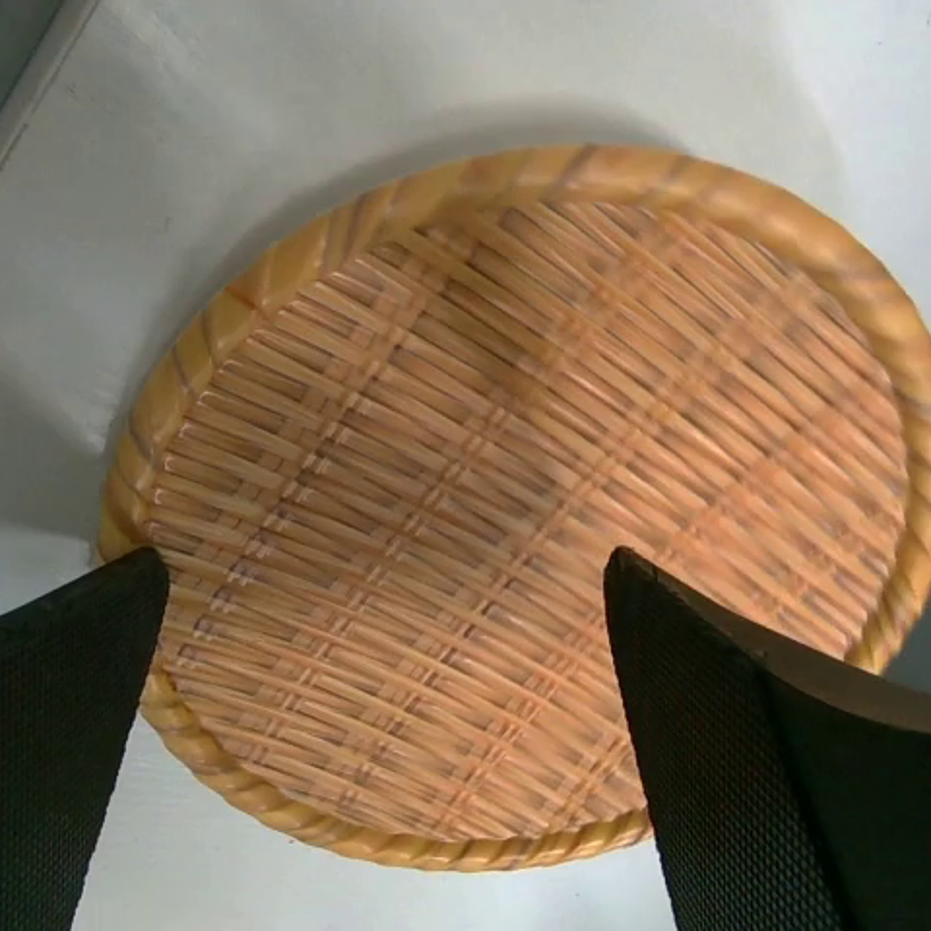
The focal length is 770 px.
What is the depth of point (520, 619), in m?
0.189
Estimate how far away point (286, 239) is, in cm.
12.6
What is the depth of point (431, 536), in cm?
16.7
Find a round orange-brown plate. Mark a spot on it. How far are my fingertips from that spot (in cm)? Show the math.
Where the fingertips would meet: pixel (378, 558), depth ≈ 14.9 cm
Round orange-brown plate: pixel (565, 388), depth ≈ 15.7 cm
Forward = object depth - fingertip depth = 15.7 - 14.9 = 0.8 cm
Right of the fingertips ≈ 3.8 cm
Down from the fingertips ≈ -3.4 cm
Total distance = sqrt(forward^2 + right^2 + down^2) = sqrt(0.8^2 + 3.8^2 + (-3.4)^2) = 5.2 cm
